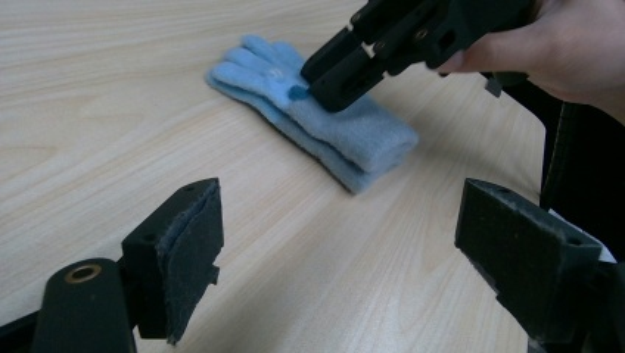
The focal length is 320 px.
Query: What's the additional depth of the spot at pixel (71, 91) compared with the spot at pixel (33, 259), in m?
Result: 0.046
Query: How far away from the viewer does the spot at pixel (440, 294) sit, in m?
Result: 0.173
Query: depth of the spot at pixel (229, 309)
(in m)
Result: 0.126
